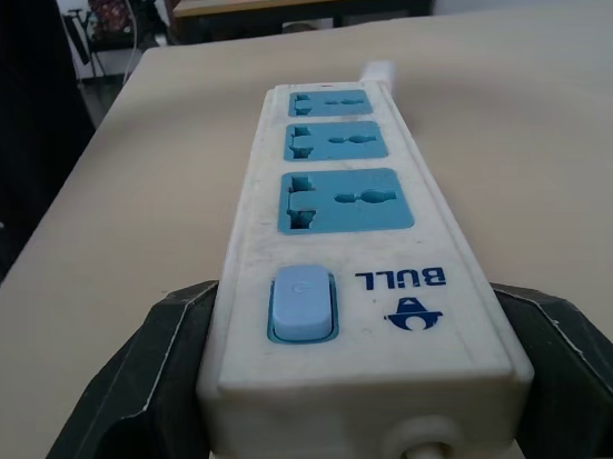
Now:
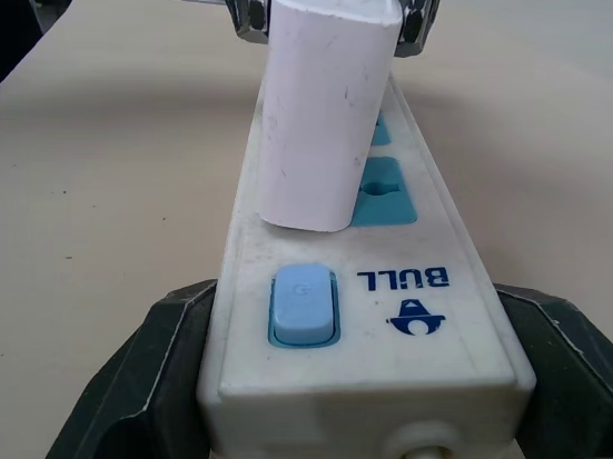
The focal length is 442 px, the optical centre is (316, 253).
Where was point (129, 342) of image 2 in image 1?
on the gripper
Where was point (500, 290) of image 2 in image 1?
on the gripper
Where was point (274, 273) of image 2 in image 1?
moved
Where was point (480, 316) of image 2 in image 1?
moved
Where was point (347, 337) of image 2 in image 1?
moved
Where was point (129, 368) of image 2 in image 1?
on the gripper
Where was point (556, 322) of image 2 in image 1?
on the gripper
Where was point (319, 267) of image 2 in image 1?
moved
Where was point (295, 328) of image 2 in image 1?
moved
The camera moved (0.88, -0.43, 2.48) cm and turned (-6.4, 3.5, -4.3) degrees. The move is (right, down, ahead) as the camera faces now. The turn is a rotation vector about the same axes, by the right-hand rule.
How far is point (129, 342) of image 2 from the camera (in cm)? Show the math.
Match in image 1: it moves with the camera, so can't triangulate
Depth ≈ 6.8 cm
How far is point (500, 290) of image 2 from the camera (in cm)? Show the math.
Match in image 1: it moves with the camera, so can't triangulate
Depth ≈ 8.6 cm
